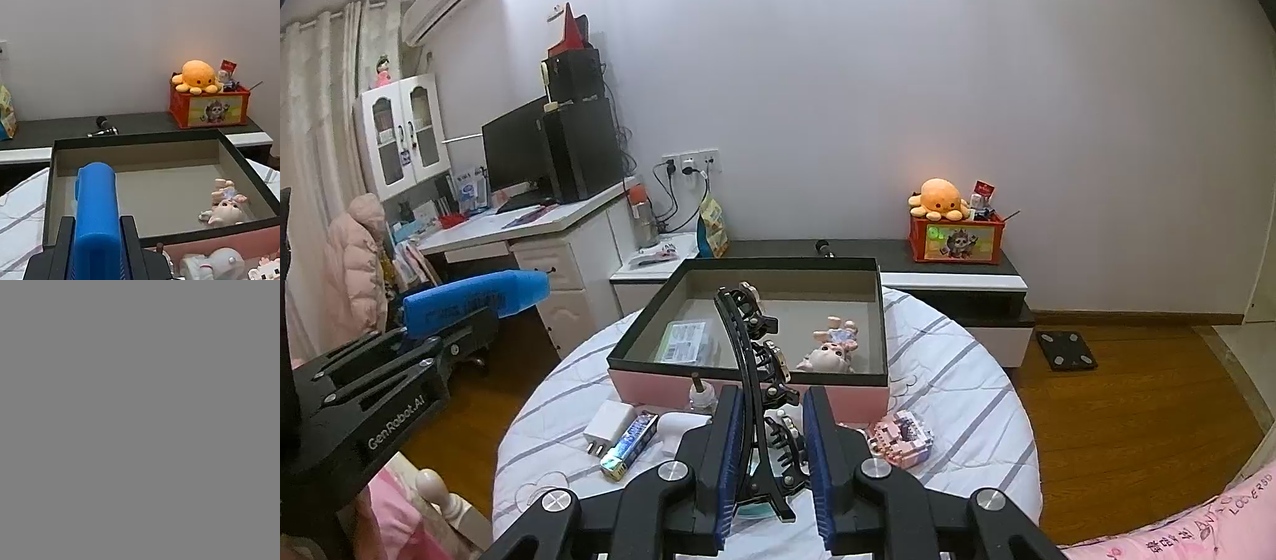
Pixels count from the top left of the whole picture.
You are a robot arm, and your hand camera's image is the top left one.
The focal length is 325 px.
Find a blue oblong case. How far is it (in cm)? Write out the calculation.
Location: (96, 226)
Edge pixels: (75, 232), (119, 233)
Apparent size = sqrt((119 - 75)^2 + (233 - 232)^2) = 44 px
Actual size ≈ 1.3 cm
Distance = focal length * actual size / apparent size = 325 * 1.3 / 44 = 9.6 cm
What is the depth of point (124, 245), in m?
0.101
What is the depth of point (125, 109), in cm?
152.2
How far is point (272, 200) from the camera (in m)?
0.350
